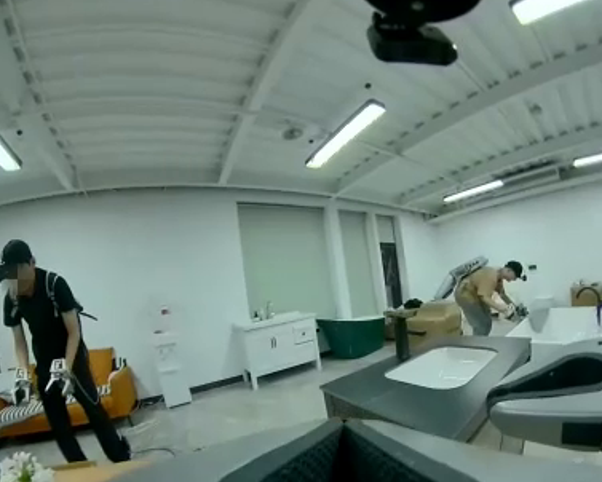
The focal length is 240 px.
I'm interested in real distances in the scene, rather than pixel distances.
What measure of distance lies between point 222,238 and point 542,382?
131.58 inches

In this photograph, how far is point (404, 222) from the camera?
15.800 feet

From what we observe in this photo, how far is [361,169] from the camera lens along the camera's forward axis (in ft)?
11.401

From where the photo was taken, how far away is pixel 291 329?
9.338 feet

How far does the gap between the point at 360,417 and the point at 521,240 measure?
4960 millimetres

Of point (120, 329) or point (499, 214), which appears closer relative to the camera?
point (120, 329)

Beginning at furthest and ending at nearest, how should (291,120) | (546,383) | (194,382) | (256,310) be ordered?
(256,310)
(194,382)
(291,120)
(546,383)

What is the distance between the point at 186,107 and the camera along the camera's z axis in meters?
2.094

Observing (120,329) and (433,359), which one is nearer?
(433,359)

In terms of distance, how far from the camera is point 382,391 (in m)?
0.561

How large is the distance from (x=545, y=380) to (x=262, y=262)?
342.9 centimetres

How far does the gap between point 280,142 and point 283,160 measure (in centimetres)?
38.3

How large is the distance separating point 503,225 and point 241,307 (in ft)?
16.023

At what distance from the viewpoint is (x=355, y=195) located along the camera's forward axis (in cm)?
418.6

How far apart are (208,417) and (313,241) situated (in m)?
2.861

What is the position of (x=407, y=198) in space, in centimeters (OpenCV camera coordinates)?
(202.4, -88.6, 447.8)

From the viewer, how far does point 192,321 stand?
275.8 cm

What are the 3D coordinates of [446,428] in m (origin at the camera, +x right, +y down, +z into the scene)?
(0.282, 0.358, 0.323)

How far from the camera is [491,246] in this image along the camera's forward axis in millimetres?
4020

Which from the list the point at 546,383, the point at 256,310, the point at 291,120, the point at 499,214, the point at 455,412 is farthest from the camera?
the point at 499,214

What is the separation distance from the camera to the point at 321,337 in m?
3.357

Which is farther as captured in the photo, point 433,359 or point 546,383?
point 433,359

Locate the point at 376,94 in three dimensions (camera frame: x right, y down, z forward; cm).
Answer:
(64.5, -140.0, 214.2)
